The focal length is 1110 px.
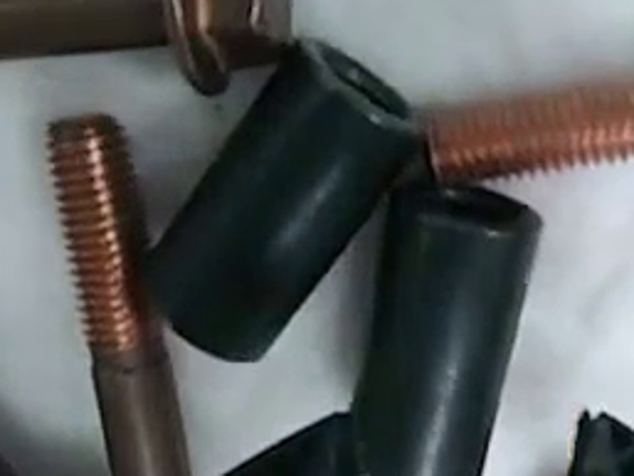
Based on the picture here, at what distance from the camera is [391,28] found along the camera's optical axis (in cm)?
13.2

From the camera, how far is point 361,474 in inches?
5.41

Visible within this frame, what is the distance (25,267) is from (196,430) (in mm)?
31

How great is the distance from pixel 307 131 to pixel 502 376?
40 millimetres

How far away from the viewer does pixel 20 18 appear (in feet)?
0.435

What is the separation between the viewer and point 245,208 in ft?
0.421

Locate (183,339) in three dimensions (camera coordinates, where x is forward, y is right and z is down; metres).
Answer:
(0.136, -0.016, 0.012)

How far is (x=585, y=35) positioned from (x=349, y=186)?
0.033 meters

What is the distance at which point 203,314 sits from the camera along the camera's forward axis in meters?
0.133

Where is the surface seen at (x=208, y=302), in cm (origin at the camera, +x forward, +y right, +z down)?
(13.2, -1.3, 0.8)

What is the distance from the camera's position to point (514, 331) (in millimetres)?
135

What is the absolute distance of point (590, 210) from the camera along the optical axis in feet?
0.445

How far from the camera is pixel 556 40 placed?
130 mm

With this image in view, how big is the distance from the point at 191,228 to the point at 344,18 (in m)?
0.030

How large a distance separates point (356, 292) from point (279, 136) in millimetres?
29

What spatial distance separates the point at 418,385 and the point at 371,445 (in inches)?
0.43

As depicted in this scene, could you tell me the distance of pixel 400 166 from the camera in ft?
0.430

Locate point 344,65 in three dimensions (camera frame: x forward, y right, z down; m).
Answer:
(0.129, 0.003, -0.020)
